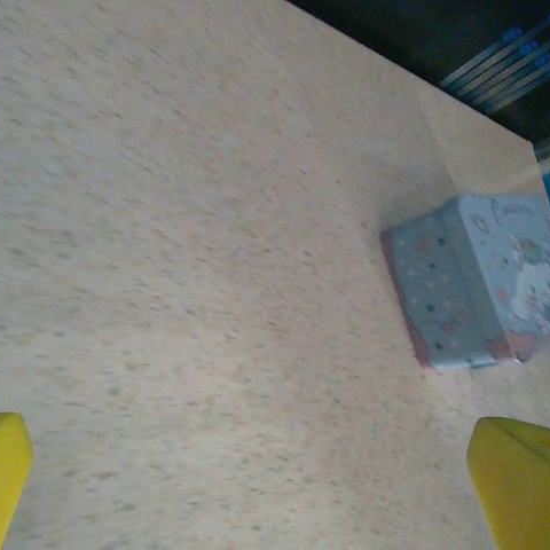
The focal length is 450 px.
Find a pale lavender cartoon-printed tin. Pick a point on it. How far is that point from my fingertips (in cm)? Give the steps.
Where the fingertips would meet: at (247, 438), depth ≈ 9.3 cm
Pale lavender cartoon-printed tin: at (489, 295), depth ≈ 31.3 cm
Ahead = object depth - fingertip depth = 31.3 - 9.3 = 22.0 cm
Right of the fingertips ≈ 17.4 cm
Down from the fingertips ≈ -2.0 cm
Distance = √(ahead² + right² + down²) = √(22.0² + 17.4² + (-2.0)²) = 28.1 cm
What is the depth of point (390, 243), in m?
0.38
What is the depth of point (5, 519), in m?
0.09
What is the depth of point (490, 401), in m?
0.41
